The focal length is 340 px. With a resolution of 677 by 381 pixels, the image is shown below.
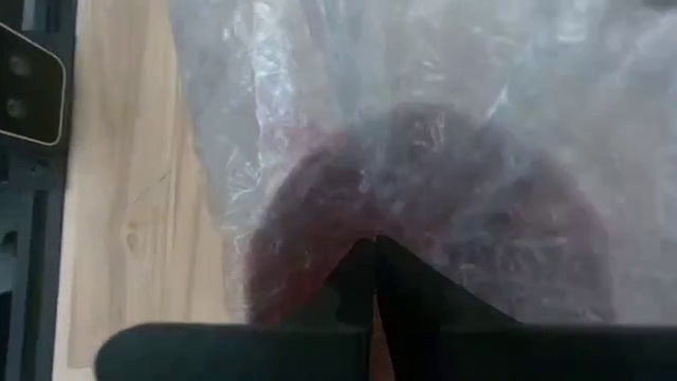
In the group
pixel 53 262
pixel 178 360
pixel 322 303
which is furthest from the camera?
pixel 53 262

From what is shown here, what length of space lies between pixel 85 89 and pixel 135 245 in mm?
78

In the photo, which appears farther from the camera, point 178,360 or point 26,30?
point 26,30

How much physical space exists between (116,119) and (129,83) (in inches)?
0.73

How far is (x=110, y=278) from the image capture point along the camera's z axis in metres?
0.157

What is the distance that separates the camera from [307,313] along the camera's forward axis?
2.38 inches

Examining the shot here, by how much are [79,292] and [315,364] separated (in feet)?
0.558

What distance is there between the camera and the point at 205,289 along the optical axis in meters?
0.161

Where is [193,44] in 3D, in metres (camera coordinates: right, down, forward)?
(-0.071, -0.071, 0.165)

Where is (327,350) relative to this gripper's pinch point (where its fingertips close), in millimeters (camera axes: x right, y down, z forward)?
(-12, -3, -75)

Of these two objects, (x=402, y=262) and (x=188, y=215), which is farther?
(x=188, y=215)

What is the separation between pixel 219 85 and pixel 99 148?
63 mm

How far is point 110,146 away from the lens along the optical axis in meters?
0.161

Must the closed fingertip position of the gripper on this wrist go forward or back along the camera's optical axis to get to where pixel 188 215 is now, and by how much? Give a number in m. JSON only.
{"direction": "forward", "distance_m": 0.053}

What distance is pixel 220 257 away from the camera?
16.1 centimetres

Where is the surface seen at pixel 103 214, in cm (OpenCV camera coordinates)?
(-11.0, 1.0, 15.9)

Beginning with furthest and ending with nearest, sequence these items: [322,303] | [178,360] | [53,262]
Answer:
1. [53,262]
2. [322,303]
3. [178,360]

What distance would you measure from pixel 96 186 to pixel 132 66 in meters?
0.060

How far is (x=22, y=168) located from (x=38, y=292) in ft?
0.183

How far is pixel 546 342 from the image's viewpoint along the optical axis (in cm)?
3.4

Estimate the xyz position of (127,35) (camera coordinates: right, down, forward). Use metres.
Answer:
(-0.103, -0.076, 0.166)

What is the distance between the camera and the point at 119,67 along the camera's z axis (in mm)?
164

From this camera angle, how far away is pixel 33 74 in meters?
0.149

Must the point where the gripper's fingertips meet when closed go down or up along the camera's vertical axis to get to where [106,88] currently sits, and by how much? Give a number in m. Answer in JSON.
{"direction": "up", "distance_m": 0.068}

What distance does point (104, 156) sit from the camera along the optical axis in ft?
0.527

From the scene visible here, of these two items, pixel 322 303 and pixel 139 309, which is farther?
pixel 139 309

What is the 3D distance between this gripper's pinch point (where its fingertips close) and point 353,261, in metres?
0.026
